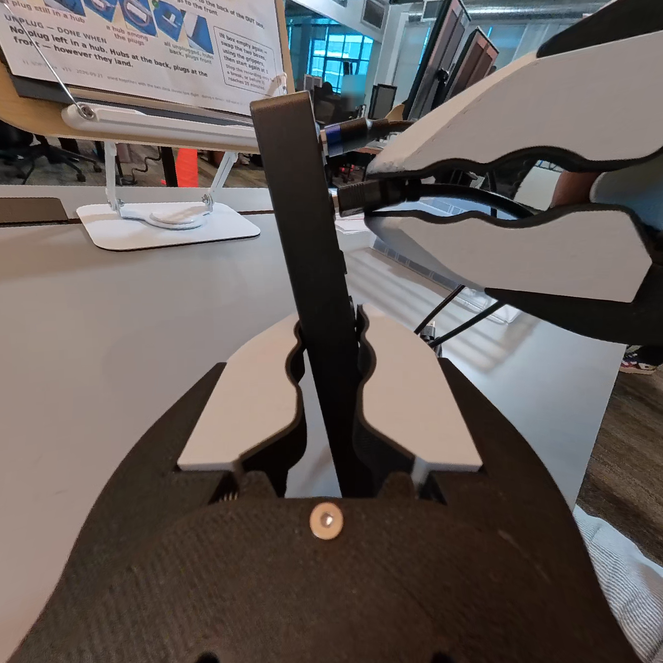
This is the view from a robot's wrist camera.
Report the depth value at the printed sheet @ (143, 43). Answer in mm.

273

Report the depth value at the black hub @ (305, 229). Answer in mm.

101

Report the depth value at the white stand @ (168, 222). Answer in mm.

412

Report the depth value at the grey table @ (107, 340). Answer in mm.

231

